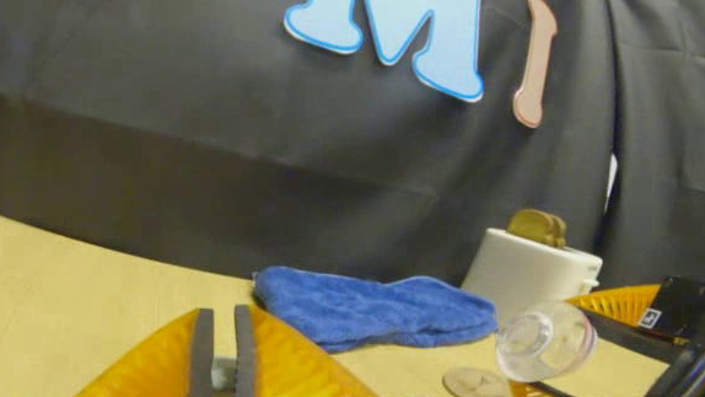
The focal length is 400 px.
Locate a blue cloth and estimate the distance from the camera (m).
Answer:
(373, 306), 0.482 m

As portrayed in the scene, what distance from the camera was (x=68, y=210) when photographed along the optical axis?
16.38 inches

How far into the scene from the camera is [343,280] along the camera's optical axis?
1.803ft

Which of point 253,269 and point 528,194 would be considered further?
point 528,194

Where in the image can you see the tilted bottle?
(545, 341)

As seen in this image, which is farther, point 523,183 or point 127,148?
point 523,183

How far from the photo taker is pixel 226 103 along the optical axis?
1.577 ft

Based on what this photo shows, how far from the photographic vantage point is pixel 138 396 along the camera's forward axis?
69 millimetres

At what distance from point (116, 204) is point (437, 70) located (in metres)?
0.555

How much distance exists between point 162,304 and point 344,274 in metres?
0.309

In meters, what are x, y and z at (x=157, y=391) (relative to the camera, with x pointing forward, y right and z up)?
(0.073, -0.039, -0.053)

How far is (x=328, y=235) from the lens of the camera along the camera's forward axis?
594mm

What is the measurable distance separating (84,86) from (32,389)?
40.9cm

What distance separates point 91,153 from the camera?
412 millimetres

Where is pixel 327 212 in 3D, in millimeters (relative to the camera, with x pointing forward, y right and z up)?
(583, -36, -23)

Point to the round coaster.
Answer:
(478, 386)

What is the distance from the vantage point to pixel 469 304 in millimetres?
604

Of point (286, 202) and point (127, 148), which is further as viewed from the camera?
point (286, 202)

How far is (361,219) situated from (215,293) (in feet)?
0.838

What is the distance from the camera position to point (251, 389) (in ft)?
0.262

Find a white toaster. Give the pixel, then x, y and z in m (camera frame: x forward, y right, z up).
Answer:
[533,269], at (0.589, 0.305, -0.137)
